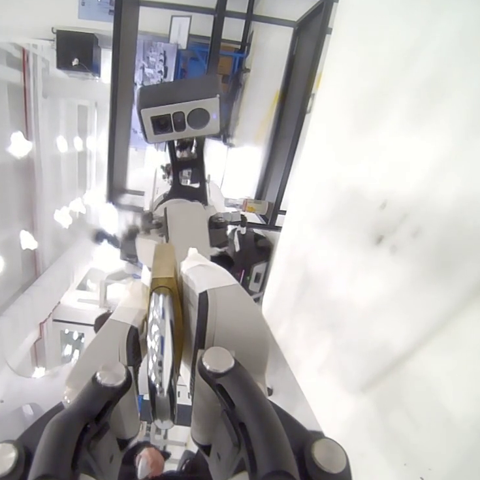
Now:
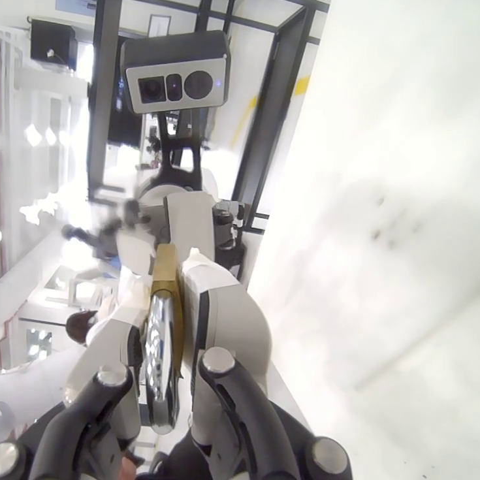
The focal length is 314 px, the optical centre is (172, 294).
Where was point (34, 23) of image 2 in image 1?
[58, 33]
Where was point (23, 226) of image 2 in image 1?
[55, 231]
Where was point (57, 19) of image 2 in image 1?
[80, 28]
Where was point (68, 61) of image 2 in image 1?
[93, 68]
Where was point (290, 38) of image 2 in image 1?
[309, 31]
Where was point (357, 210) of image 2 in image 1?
[363, 213]
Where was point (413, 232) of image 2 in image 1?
[414, 237]
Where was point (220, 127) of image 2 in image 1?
[244, 122]
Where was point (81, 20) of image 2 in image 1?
[103, 27]
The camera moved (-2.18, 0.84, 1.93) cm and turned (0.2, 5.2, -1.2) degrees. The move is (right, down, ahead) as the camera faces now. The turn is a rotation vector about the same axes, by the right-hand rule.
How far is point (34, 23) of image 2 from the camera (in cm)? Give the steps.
In image 1: (58, 33)
Lens distortion: too large to triangulate
Estimated depth ≈ 403.0 cm
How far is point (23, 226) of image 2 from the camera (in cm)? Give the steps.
In image 1: (55, 231)
Lens distortion: small
Corrected for the turn = (55, 231) rotated by (-0.2, -5.2, 1.2) degrees = (23, 227)
Shift in y = 227 - 226 = 1 px, too small to triangulate
Estimated depth ≈ 575.9 cm
